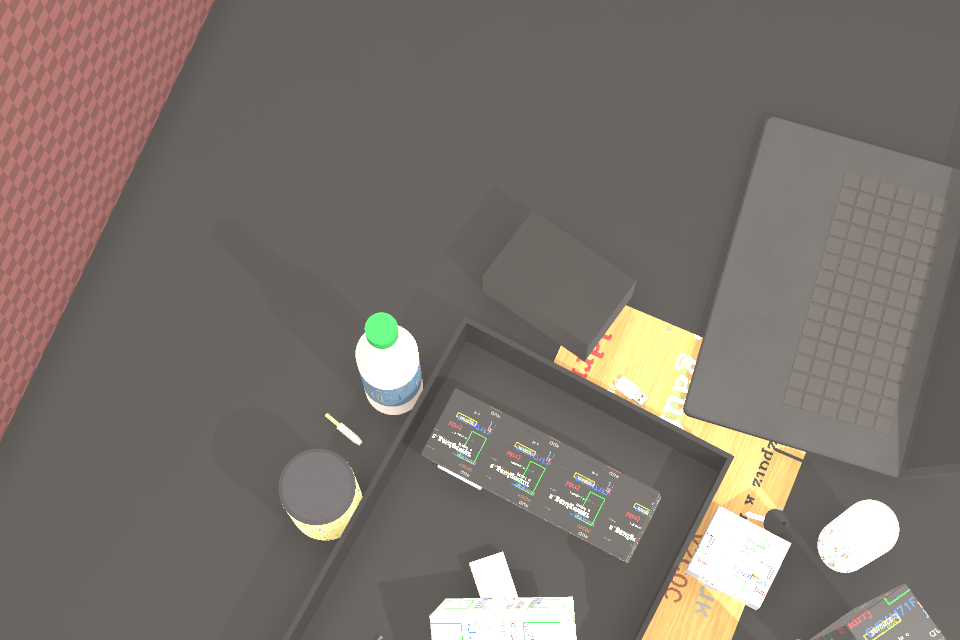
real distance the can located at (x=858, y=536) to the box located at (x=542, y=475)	0.30 m
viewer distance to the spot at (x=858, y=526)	1.61 m
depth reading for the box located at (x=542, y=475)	1.65 m
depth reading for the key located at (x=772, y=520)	1.74 m
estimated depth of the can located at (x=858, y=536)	1.61 m
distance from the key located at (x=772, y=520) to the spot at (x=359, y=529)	0.42 m
